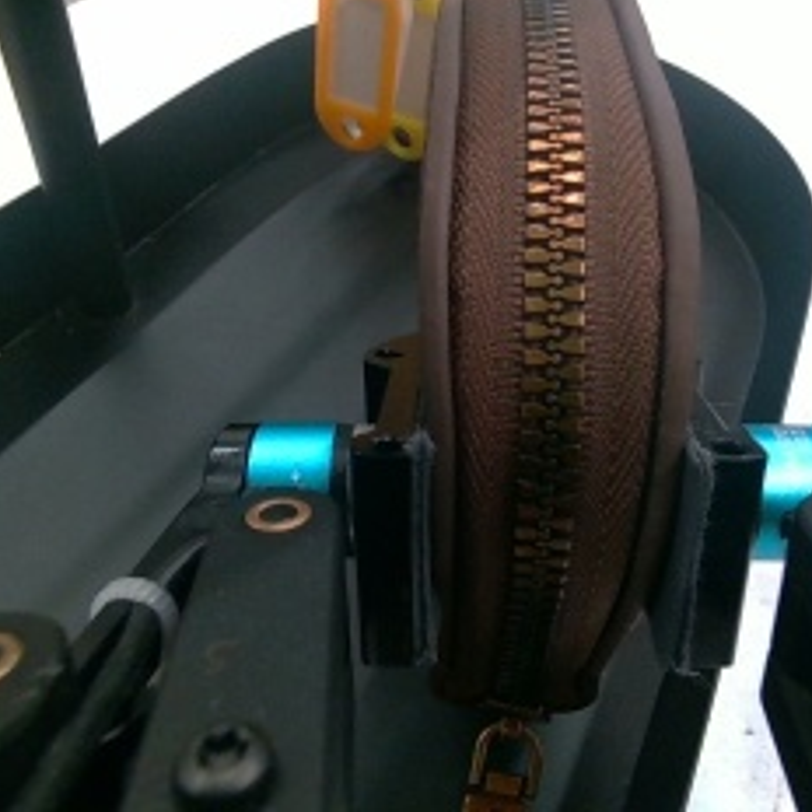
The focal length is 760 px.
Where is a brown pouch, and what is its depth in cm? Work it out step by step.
Location: (558, 264)
Endpoints: (425, 343), (694, 343)
Apparent size = 694 − 425 = 269 px
True size ≈ 2.7 cm
Depth = focal length × true size / apparent size = 760 × 2.7 / 269 = 7.6 cm
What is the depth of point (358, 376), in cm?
16.9
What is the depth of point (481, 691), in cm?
8.8
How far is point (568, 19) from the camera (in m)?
0.084
